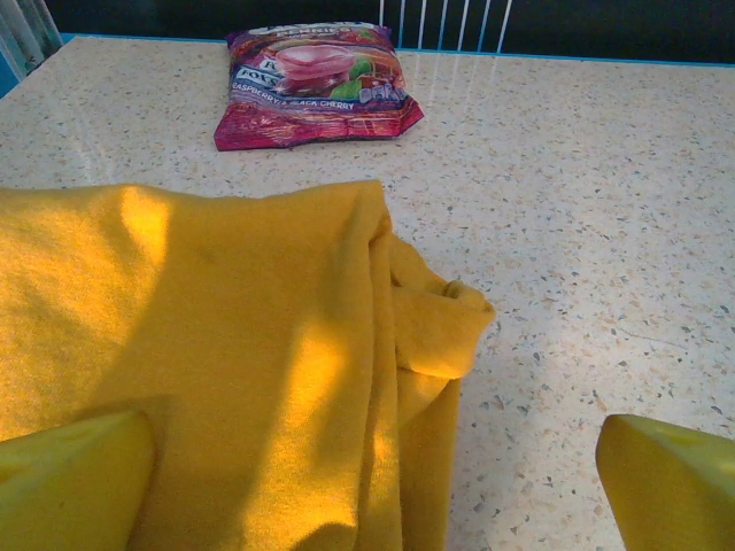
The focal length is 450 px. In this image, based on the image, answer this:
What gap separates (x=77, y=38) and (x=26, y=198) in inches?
13.99

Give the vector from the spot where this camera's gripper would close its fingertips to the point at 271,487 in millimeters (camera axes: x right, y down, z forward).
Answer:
(-21, 10, 0)

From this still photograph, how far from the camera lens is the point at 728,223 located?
0.247 metres

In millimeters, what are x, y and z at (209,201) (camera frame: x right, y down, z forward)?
(-40, -19, 114)

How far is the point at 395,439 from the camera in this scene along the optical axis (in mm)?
104

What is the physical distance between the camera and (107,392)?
9.8cm

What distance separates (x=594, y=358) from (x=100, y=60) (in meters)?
0.406

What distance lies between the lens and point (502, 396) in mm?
174

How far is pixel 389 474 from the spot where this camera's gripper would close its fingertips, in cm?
1.4

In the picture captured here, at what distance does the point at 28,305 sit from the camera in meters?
0.105

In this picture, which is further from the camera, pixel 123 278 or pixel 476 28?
pixel 476 28

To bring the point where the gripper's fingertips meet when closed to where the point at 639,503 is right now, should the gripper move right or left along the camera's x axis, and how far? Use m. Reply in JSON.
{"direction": "right", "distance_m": 0.048}

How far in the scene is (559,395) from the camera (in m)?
0.175

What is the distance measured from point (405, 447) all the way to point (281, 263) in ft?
0.189

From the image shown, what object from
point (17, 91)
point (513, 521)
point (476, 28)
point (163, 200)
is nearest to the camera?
point (163, 200)

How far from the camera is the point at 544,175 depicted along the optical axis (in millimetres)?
271

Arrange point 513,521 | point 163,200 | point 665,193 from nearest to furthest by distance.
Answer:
point 163,200
point 513,521
point 665,193

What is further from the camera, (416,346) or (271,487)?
(416,346)

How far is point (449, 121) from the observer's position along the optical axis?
0.308 meters

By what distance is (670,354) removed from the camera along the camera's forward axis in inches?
7.44

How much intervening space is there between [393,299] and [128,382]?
0.217ft

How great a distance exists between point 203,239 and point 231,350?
2.9 centimetres

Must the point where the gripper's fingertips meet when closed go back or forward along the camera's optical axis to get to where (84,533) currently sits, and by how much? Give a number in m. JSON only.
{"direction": "back", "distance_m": 0.019}

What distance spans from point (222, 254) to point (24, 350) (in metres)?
0.049

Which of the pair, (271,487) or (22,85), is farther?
(22,85)

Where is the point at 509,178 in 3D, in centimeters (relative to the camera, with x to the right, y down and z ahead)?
(8.5, -5.8, 26.7)

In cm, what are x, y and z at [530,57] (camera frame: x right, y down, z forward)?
(13.9, -18.6, 38.0)
